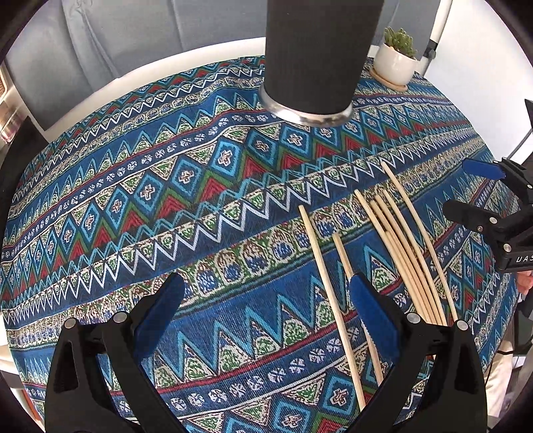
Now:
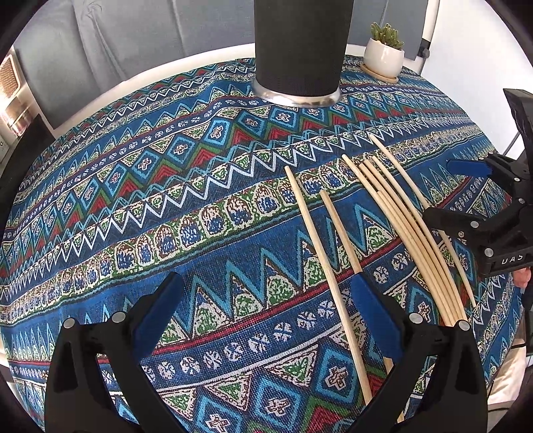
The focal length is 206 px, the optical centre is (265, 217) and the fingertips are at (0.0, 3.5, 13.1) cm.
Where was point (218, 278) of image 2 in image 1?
[239, 323]
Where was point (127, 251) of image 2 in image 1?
[143, 294]
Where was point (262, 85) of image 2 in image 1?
[271, 96]
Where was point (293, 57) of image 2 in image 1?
[308, 71]
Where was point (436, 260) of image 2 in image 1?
[430, 295]
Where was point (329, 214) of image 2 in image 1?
[340, 257]
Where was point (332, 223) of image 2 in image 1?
[342, 267]
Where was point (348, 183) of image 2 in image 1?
[359, 222]
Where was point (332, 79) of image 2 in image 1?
[347, 96]
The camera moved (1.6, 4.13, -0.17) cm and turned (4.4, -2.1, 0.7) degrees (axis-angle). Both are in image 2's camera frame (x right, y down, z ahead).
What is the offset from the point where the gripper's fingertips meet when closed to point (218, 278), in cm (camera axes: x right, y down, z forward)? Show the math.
Match in image 1: (239, 323)
Lens distortion: too large to triangulate
Depth ~ 11.6 cm
Right of the camera ~ -2.8 cm
Down from the camera ~ 3.6 cm
From the fingertips = (right, down, depth) - fingertips = (-2.8, 3.6, 11.6) - (0.0, 3.5, 13.1) = (-2.8, 0.1, -1.5) cm
Between the fingers? maybe
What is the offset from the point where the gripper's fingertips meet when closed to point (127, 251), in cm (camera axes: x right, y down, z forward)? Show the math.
Match in image 1: (143, 294)
Lens distortion: too large to triangulate
Depth ~ 12.2 cm
Right of the camera ~ -9.9 cm
Down from the camera ~ 2.4 cm
From the fingertips = (right, down, depth) - fingertips = (-9.9, 2.4, 12.2) - (0.0, 3.5, 13.1) = (-9.9, -1.1, -0.9) cm
Between the fingers? no
